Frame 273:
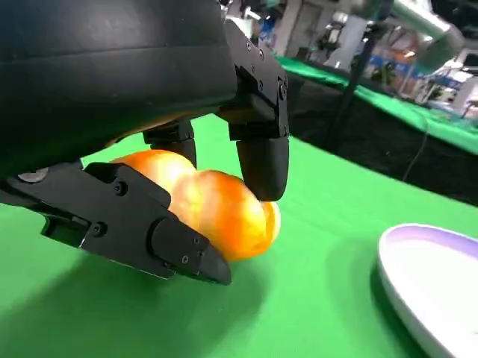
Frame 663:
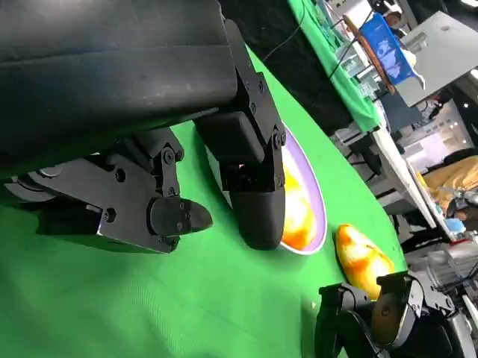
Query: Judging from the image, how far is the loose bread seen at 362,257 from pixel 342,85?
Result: 72.3 centimeters.
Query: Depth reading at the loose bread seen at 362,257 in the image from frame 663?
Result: 37.4 centimeters.
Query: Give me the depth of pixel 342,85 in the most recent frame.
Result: 94.7 centimeters.
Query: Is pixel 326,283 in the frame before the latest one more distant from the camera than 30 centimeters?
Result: No.
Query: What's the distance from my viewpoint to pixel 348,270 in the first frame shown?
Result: 23.4 centimeters.
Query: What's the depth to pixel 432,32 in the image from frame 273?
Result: 124.8 centimeters.
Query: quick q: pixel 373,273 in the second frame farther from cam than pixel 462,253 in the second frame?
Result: No.
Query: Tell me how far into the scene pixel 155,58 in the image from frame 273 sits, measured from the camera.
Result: 6.6 centimeters.
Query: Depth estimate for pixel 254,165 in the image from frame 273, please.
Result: 14.4 centimeters.
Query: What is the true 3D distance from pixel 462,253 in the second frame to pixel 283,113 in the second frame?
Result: 249.2 centimeters.
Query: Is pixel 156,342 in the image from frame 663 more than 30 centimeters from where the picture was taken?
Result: No.
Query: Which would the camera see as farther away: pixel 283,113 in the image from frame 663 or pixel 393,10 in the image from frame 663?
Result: Pixel 393,10 in the image from frame 663.
